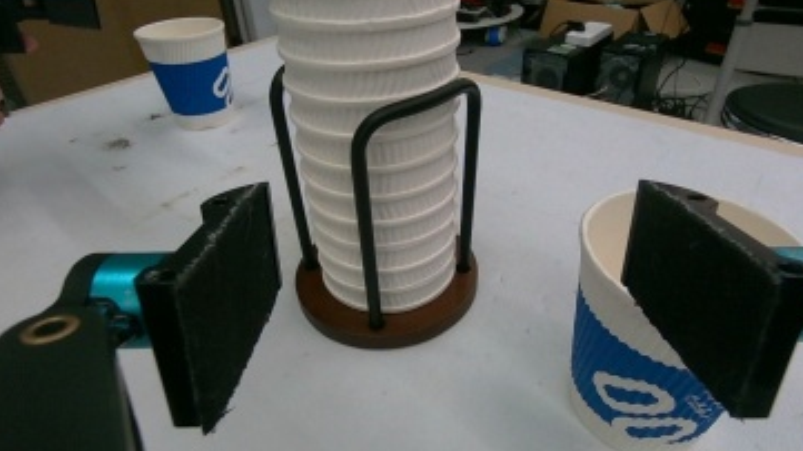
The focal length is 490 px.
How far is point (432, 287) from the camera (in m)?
0.258
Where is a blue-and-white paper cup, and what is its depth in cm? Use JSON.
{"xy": [648, 409], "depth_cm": 17.9}
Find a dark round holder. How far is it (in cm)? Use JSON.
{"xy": [372, 329], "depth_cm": 24.7}
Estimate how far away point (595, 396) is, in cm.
19.6
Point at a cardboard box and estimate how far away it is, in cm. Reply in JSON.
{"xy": [637, 12], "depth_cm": 225.2}
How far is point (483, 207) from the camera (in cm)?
35.5
